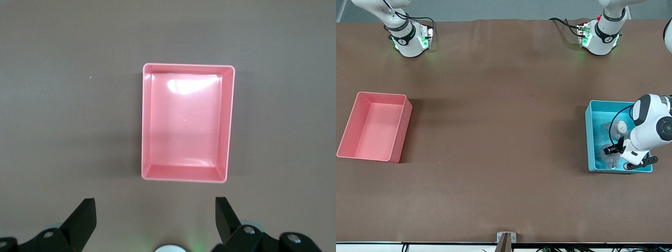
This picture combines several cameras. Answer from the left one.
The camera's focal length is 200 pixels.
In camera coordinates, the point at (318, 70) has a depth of 60.4 cm.
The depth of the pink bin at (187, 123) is 64.7 cm.
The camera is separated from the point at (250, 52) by 60.5 cm.
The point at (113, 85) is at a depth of 63.7 cm.
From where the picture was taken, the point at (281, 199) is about 67.1 cm away.
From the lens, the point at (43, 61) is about 63.5 cm away.
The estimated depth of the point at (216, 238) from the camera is 70.3 cm.
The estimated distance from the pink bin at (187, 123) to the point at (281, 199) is 40.4 cm.
